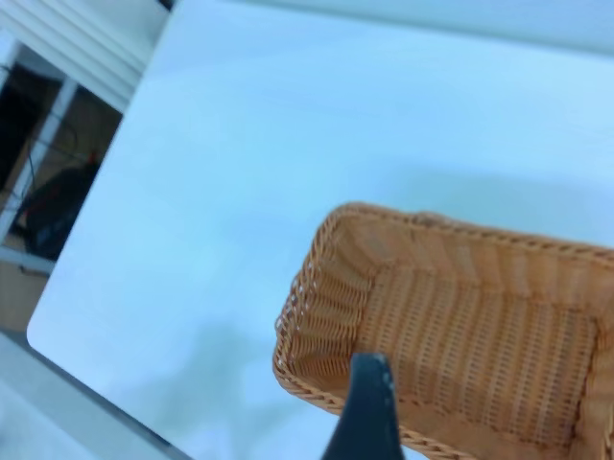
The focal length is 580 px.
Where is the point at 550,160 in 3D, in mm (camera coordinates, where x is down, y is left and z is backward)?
(-73, -241, -572)

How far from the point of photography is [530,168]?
0.578 m

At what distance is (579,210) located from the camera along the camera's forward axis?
0.547 meters

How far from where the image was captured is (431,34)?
66.9 centimetres

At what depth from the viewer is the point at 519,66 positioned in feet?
2.005

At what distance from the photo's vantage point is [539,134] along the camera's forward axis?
0.584 metres

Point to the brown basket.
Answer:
[460,336]

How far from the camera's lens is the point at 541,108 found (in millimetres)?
589

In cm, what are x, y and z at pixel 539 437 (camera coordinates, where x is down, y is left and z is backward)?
(16.3, -19.1, -47.3)

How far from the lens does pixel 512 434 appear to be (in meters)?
0.093

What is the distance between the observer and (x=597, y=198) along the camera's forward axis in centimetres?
54.3
